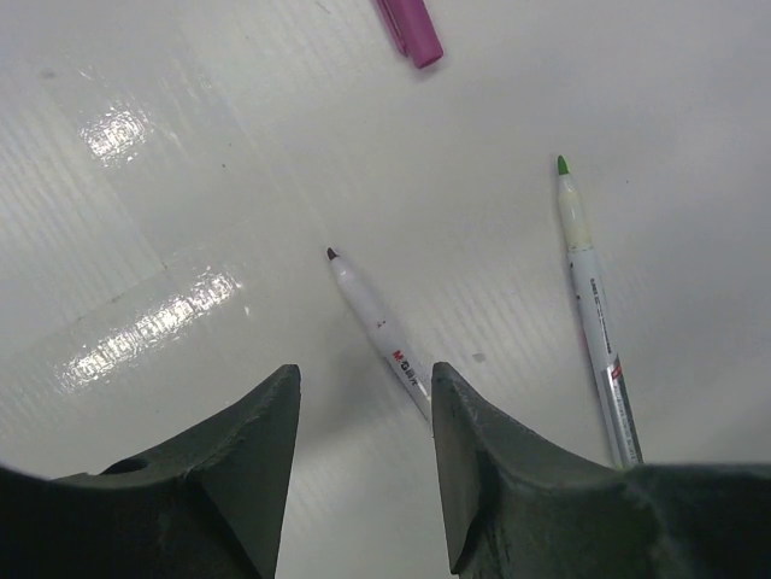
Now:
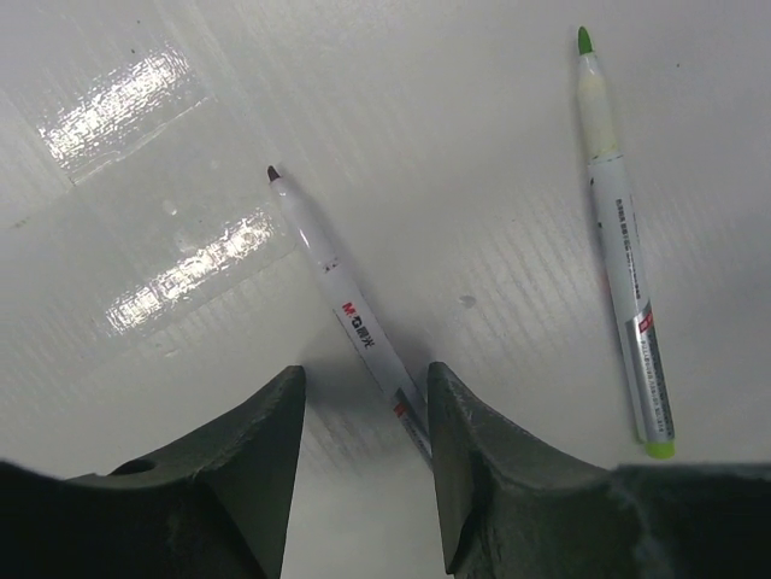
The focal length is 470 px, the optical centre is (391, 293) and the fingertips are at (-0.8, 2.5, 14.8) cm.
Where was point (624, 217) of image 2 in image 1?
[597, 292]
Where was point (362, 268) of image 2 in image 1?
[405, 325]
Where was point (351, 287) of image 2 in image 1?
[399, 339]
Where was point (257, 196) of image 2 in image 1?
[316, 273]
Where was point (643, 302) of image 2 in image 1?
[614, 356]
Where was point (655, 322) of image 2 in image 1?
[624, 372]
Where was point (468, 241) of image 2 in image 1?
[479, 310]
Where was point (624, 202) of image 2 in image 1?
[596, 280]
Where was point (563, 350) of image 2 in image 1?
[553, 396]
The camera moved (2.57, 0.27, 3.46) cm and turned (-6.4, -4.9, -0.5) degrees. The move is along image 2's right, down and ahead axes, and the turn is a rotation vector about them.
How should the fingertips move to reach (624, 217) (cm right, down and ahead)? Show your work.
In image 1: (597, 292)
Lens distortion: small
With the camera's turn undone = (597, 292) rotated by (6.4, 4.9, 0.5) degrees = (649, 240)
Disparity in x = 649 - 624 = 25 px
Pixels from centre = 649 - 391 = 258 px
Depth = (focal length × move right - pixels from centre × move ahead) / disparity = (470 × 2.57 - 258 × 3.46) / 25 = (1207.9 - 892.68) / 25 = 315.22 / 25 = 12.6 cm
Right of the camera = (x - centre x) × depth / focal length = (624 - 391) × 12.6 / 470 = 6.2 cm
Down from the camera = (y - centre y) × depth / focal length = (217 - 293) × 12.6 / 470 = -2.0 cm
From the fingertips = (right, down, depth) - fingertips = (6.2, -2.0, 12.6) - (-0.8, 2.5, 14.8) = (7.0, -4.5, -2.2) cm
Between the fingers? no
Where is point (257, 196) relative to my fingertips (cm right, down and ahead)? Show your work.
In image 1: (316, 273)
Lens distortion: small
With the camera's turn undone = (316, 273) rotated by (6.4, 4.9, 0.5) degrees = (357, 220)
Disparity in x = 357 - 257 = 100 px
Pixels from centre = 357 - 391 = -34 px
Depth = (focal length × move right - pixels from centre × move ahead) / disparity = (470 × 2.57 - (-34) × 3.46) / 100 = (1207.9 - (-117.64)) / 100 = 1325.54 / 100 = 13.3 cm
Right of the camera = (x - centre x) × depth / focal length = (257 - 391) × 13.3 / 470 = -3.8 cm
Down from the camera = (y - centre y) × depth / focal length = (196 - 293) × 13.3 / 470 = -2.7 cm
From the fingertips = (right, down, depth) - fingertips = (-3.8, -2.7, 13.3) - (-0.8, 2.5, 14.8) = (-3.0, -5.2, -1.5) cm
Between the fingers? no
